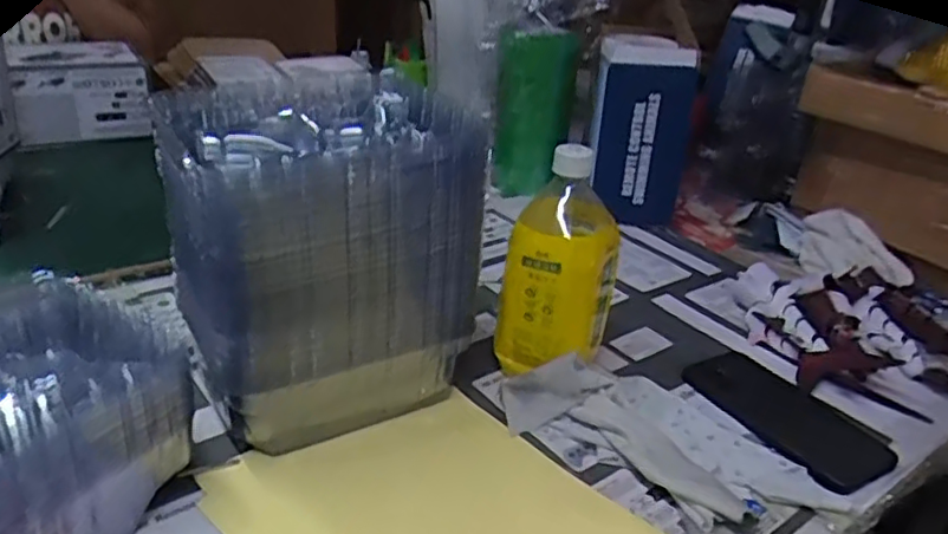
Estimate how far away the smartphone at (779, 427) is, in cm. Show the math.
Edge pixels: (708, 358), (876, 479)
True size parallel to the image plane: about 17.5 cm
Apparent size = sqrt((876 - 708)^2 + (479 - 358)^2) = 207 px
Focal length: about 720 px
Depth = focal length * true size / apparent size = 720 * 17.5 / 207 = 60.9 cm
